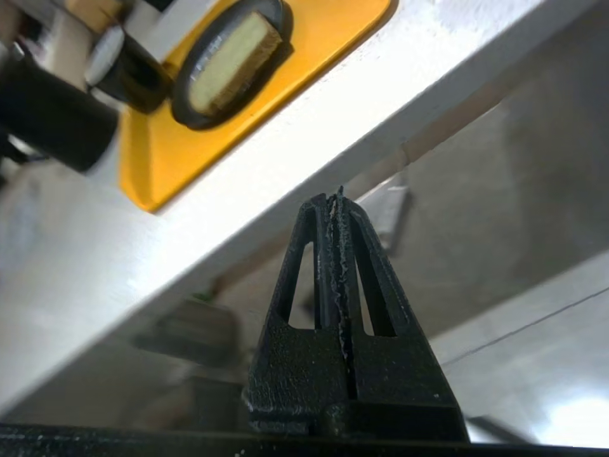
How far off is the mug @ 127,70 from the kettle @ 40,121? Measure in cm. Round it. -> 18 cm
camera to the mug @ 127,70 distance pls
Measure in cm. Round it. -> 56 cm
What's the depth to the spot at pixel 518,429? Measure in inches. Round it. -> 36 in
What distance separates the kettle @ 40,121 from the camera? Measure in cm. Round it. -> 62 cm
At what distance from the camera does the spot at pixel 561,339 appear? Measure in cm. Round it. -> 92 cm
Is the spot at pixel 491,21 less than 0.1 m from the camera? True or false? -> false
